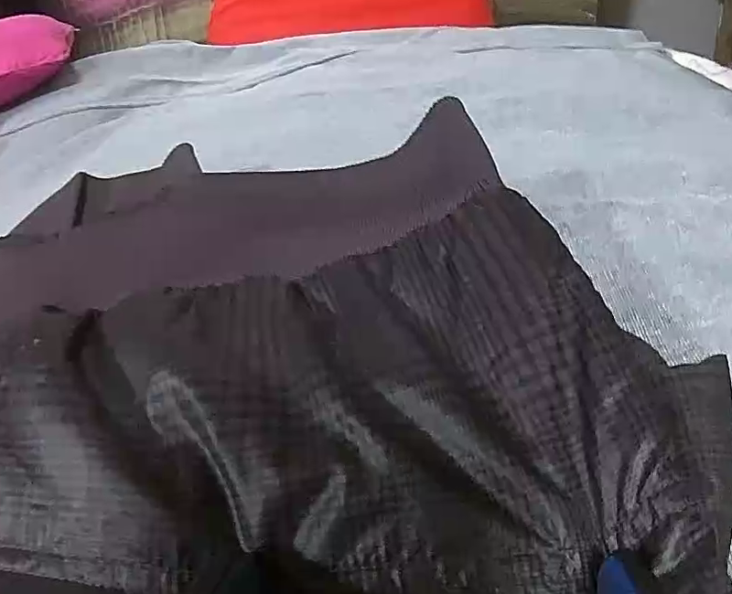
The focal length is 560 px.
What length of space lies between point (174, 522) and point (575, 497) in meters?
0.089

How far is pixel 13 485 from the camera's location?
11.5 cm

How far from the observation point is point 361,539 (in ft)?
0.366

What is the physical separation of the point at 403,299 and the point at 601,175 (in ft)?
0.605

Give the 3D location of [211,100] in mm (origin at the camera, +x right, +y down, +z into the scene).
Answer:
(-159, -207, 541)

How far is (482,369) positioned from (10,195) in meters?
0.549

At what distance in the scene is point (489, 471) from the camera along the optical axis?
11.7 cm

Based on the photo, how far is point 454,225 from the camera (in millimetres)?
169

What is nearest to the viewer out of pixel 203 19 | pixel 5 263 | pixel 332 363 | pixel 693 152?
pixel 332 363

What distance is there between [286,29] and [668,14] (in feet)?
2.143

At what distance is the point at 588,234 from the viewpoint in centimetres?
24.4

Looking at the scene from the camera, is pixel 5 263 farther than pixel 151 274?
Yes

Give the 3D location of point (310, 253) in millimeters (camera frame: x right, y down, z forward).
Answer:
(-19, -15, 191)

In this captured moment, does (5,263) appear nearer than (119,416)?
No

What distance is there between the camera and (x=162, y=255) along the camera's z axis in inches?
8.35

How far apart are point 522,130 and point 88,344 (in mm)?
287

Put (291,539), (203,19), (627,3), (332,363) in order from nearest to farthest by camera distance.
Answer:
(291,539) < (332,363) < (627,3) < (203,19)

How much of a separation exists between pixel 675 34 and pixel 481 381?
1.007 meters

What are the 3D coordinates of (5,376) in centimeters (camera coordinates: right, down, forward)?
(-10.3, 1.7, 13.6)

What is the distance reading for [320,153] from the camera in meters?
0.355

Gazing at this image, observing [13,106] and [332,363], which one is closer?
[332,363]

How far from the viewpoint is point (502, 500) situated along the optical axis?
11.4 centimetres

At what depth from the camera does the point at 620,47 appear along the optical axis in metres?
0.530
